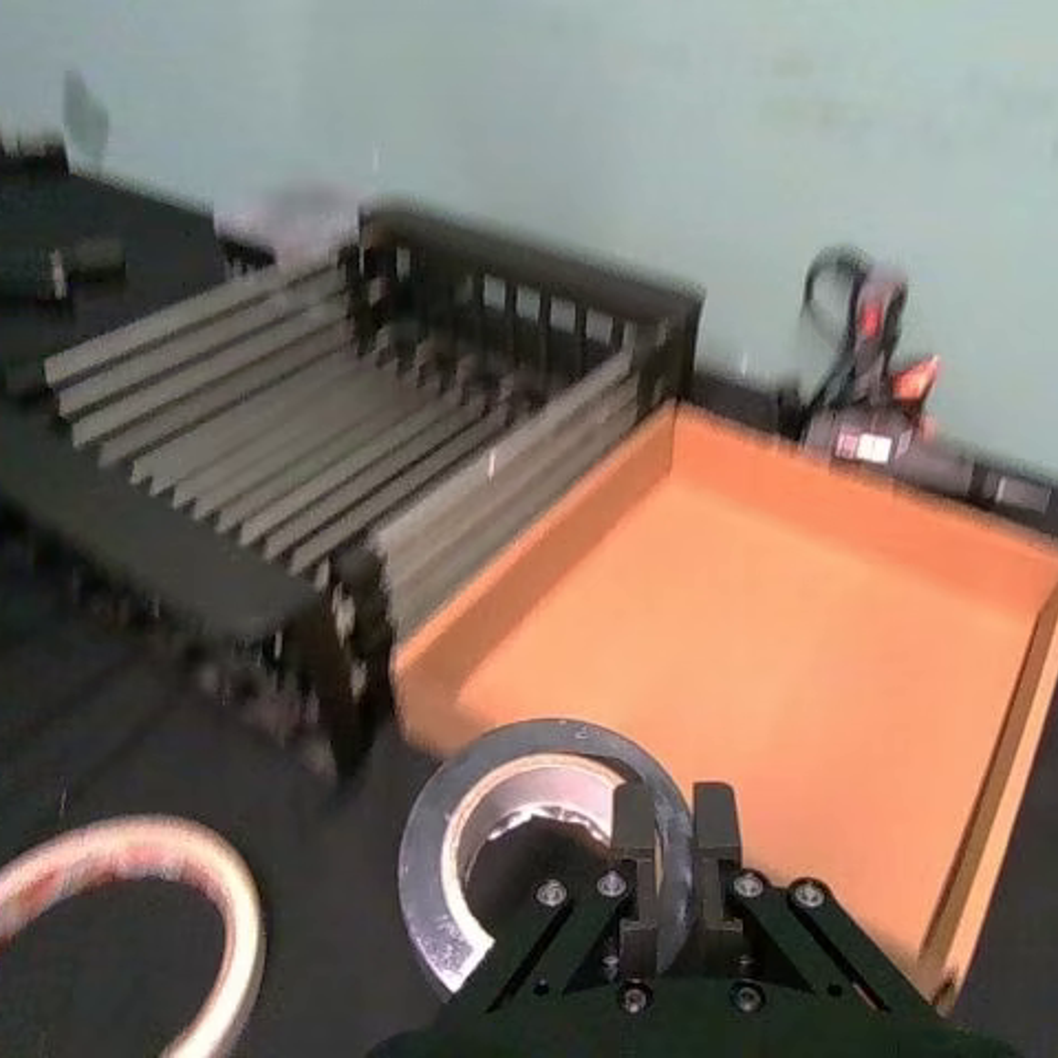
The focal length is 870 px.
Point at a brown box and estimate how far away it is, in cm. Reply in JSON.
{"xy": [816, 638], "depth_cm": 37.0}
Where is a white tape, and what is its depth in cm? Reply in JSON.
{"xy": [135, 847], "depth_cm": 27.6}
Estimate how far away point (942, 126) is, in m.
0.398
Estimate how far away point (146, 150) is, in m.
0.736
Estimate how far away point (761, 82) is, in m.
0.432
